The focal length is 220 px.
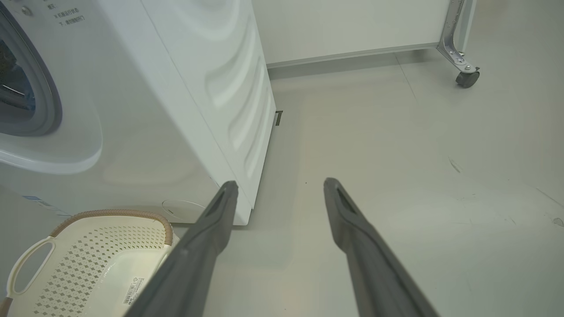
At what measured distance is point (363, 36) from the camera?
72.9cm

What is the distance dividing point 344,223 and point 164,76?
25.3cm

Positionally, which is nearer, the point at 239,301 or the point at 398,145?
the point at 239,301

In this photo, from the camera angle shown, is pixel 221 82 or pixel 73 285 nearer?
pixel 221 82

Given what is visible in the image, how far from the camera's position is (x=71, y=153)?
0.372 meters

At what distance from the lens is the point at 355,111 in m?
0.695

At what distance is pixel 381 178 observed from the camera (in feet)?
1.701

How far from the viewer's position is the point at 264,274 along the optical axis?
425 mm

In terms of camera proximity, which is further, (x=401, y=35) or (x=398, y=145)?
(x=401, y=35)

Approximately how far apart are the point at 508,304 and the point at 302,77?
843 mm

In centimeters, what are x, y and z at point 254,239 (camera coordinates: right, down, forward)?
(-6.1, 18.1, 47.5)

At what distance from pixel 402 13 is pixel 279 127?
530mm

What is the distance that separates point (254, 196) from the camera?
0.513 metres

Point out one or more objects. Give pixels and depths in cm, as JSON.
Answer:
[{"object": "basket", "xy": [83, 259], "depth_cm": 45.4}, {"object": "castor wheel", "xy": [465, 78], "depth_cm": 65.2}]

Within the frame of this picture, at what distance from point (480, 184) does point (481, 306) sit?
25.5 cm

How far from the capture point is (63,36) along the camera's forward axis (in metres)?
0.189

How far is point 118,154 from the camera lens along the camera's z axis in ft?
1.057

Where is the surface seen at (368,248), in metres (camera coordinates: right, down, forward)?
(0.029, 0.030, 0.072)
